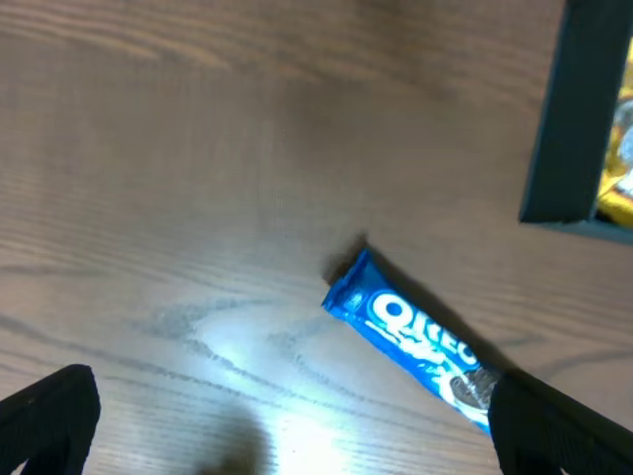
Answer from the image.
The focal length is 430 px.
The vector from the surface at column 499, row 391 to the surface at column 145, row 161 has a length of 319 mm.
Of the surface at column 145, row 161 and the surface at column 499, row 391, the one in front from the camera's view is the surface at column 499, row 391.
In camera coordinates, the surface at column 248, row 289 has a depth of 347 mm.
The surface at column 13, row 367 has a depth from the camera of 339 mm.
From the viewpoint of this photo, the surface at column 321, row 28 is 345 mm away.
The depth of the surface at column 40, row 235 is 338 mm.
